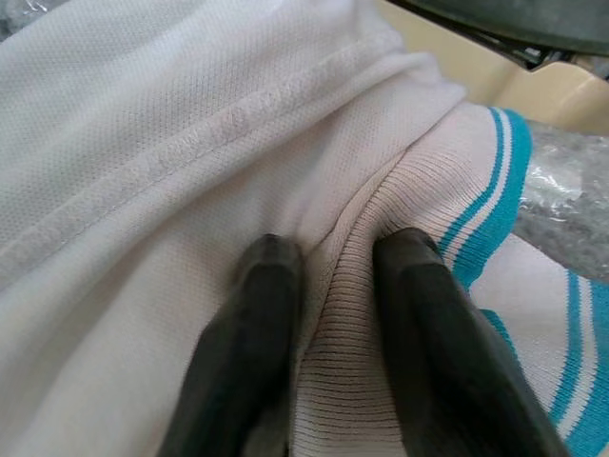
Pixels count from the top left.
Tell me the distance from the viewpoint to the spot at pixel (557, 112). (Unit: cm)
The distance from the camera to the spot at pixel (557, 112) is 37.2 centimeters.

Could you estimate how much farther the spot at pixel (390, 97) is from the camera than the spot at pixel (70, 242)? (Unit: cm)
With the spot at pixel (70, 242) set to zero depth, the spot at pixel (390, 97) sits at 2.4 centimeters.

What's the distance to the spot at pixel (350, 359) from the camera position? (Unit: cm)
The z-distance from the camera to the spot at pixel (350, 359) is 8.3 centimeters.

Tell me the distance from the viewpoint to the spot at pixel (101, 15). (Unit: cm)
The spot at pixel (101, 15) lies at roughly 8.6 centimeters from the camera.

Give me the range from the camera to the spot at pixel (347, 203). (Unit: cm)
The camera's distance to the spot at pixel (347, 203) comes out to 9.3 centimeters.

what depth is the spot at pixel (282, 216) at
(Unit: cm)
The image puts the spot at pixel (282, 216) at a depth of 9.4 centimeters.

